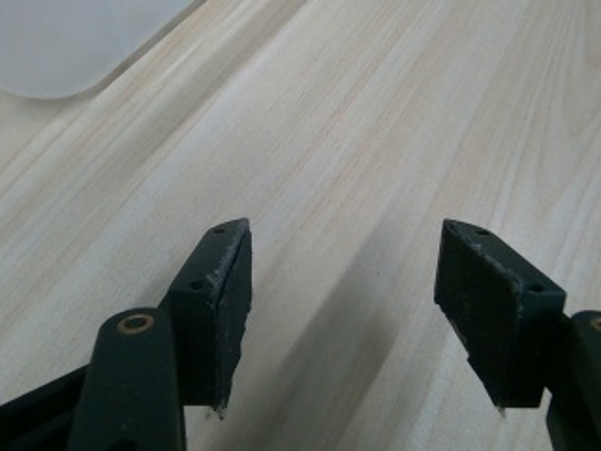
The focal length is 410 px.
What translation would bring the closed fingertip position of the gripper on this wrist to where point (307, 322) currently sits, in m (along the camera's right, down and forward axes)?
(-0.010, 0.021, 0.008)

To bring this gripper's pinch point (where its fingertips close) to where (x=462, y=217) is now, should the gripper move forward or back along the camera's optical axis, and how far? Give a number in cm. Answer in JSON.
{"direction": "forward", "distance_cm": 2.7}

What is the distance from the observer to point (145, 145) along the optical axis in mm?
136

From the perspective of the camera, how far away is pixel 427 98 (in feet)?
0.518

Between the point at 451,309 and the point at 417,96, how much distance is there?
98mm

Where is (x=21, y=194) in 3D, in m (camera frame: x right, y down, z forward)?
(-0.084, -0.009, 0.125)

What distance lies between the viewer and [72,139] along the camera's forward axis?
0.133 m

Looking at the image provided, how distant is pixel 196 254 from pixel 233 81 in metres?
0.090

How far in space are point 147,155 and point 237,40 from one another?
5.9 cm

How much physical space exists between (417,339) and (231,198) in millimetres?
73

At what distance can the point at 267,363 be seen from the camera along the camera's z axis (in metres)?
0.116

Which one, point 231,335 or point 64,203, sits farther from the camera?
point 64,203

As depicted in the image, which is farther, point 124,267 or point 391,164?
point 391,164

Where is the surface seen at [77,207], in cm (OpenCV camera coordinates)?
(-6.8, -0.5, 12.5)

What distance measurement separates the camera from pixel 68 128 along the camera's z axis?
13.4cm

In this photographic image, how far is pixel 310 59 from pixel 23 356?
0.135 meters

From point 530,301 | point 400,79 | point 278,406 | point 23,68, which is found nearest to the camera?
point 530,301

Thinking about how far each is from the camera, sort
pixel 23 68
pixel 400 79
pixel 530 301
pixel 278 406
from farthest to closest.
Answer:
pixel 400 79
pixel 23 68
pixel 278 406
pixel 530 301

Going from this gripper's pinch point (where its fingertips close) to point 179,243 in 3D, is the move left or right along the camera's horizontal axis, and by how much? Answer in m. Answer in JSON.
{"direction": "left", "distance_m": 0.049}

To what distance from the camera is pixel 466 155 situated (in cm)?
15.0

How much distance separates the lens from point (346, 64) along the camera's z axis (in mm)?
159

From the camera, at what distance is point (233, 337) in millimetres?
81

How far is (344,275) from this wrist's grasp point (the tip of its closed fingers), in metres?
0.017

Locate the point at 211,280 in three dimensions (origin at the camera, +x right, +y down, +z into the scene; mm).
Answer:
(-15, 10, 72)

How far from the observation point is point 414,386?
0.118m

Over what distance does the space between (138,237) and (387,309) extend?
7.9cm

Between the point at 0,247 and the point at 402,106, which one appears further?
the point at 402,106
